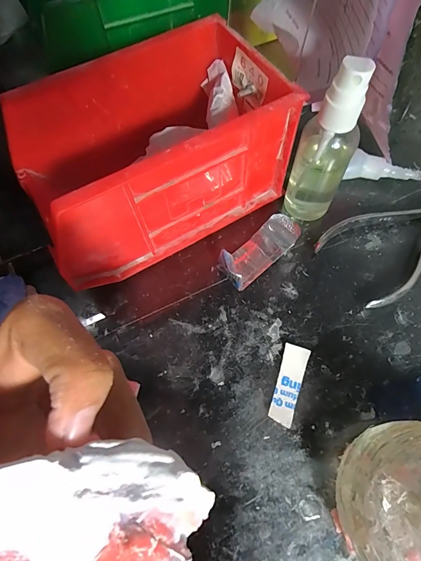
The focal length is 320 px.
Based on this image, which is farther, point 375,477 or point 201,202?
point 201,202

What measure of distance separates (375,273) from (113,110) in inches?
8.56

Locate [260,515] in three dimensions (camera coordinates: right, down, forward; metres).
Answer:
(0.027, 0.126, 0.175)

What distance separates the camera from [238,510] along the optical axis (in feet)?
0.581

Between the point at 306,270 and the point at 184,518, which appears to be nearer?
the point at 184,518

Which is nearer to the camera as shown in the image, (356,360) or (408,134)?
(356,360)

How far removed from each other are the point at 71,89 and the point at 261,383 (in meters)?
0.218

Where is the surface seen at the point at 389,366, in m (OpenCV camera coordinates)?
(0.113, 0.054, 0.202)

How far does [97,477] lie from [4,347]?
0.043 metres

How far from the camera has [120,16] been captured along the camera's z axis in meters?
0.247

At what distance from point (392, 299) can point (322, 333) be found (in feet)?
0.166

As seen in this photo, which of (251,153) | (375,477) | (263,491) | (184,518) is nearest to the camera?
(184,518)

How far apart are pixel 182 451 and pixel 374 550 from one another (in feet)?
0.330

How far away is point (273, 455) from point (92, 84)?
0.249m

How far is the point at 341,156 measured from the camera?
0.653 ft

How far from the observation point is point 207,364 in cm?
20.7

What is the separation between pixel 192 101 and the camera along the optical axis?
0.815 ft

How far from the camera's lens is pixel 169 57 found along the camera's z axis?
21.0cm

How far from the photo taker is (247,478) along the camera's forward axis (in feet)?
0.596

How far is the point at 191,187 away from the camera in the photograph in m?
0.197

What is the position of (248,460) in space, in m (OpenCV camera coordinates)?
(0.022, 0.102, 0.184)

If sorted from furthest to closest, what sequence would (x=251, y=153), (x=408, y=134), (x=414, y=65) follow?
(x=408, y=134) > (x=414, y=65) > (x=251, y=153)

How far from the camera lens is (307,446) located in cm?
18.5
